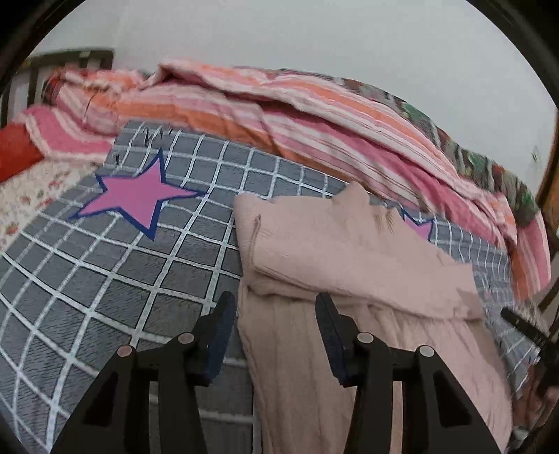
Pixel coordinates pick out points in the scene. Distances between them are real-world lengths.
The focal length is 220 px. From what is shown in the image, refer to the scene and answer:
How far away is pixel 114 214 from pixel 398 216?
1.398 feet

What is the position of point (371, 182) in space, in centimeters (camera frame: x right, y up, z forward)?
(17.2, 11.0, 35.2)

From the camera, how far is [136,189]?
0.769 feet

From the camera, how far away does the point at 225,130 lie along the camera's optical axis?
1.060 ft

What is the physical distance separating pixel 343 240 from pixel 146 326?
22.7 centimetres

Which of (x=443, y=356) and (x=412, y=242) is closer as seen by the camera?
(x=443, y=356)

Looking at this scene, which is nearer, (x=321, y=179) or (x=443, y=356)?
(x=443, y=356)

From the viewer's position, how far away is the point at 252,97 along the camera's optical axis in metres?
0.305

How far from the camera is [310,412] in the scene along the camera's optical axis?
0.099 metres

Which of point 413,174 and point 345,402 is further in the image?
point 413,174

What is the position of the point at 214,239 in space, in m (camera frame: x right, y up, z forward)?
(-0.063, 0.004, 0.210)

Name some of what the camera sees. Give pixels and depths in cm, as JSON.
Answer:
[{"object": "grid blanket", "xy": [105, 279], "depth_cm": 12.8}, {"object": "pink sweater", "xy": [349, 251], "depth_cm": 20.8}]

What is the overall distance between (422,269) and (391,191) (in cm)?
16.5

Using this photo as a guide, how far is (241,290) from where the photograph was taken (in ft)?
0.544

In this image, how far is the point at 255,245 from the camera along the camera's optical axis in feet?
0.583

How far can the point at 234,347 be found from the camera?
127mm

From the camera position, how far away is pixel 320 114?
30.5cm

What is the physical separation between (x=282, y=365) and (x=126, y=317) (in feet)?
0.362
